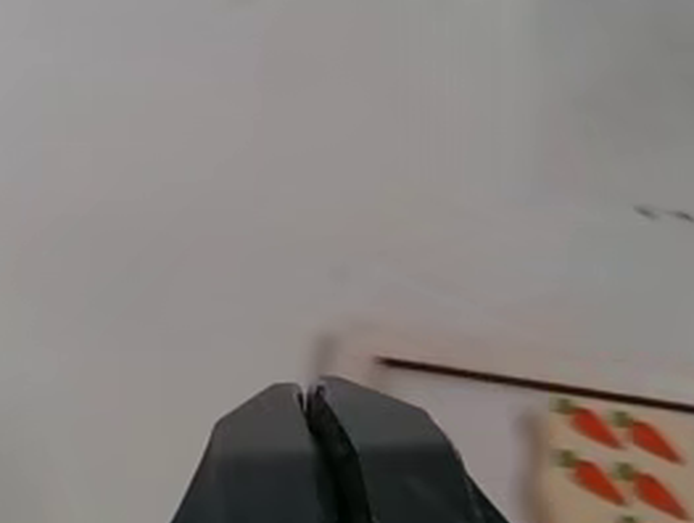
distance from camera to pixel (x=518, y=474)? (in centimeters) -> 18 cm
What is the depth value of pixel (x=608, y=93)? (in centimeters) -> 26 cm
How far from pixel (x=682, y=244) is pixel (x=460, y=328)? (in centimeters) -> 6 cm
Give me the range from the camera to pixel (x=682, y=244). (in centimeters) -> 23 cm
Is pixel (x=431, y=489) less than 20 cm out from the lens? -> Yes
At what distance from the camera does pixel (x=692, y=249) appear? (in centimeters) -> 23 cm
